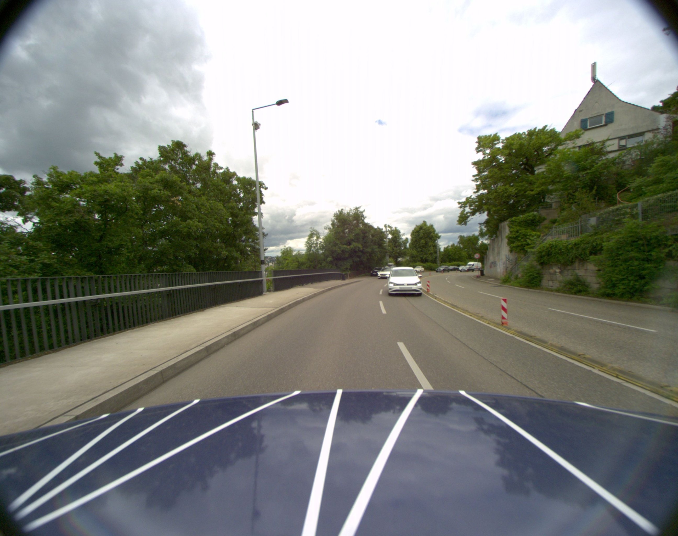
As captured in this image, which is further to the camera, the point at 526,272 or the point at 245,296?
the point at 526,272

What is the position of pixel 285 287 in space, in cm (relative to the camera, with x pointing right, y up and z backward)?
(-362, -112, -1577)

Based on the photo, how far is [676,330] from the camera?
19.7 ft

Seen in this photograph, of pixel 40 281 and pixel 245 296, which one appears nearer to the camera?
pixel 40 281

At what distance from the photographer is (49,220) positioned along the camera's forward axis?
20.5 ft

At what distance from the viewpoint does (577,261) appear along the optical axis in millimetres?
11350

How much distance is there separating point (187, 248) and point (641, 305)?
59.3ft

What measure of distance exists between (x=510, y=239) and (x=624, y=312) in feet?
43.1

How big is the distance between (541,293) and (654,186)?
9.35 meters

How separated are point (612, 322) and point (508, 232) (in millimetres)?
16470

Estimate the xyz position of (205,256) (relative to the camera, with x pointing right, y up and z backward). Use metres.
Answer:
(-7.77, 0.79, -13.70)

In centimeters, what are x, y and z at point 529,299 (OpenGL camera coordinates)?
(948, -145, -1191)

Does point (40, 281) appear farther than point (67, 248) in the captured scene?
No

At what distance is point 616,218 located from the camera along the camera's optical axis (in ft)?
32.2

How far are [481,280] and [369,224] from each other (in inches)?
713

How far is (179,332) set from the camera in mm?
5861

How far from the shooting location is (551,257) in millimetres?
12975

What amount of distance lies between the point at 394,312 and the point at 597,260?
9.41 m

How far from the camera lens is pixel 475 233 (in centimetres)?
4006

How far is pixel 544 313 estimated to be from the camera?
28.0 feet

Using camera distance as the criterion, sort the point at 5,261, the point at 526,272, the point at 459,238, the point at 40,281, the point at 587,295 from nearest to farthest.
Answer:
the point at 5,261 → the point at 40,281 → the point at 587,295 → the point at 526,272 → the point at 459,238

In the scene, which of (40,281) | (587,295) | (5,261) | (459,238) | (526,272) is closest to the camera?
(5,261)

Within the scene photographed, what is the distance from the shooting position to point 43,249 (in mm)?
6239
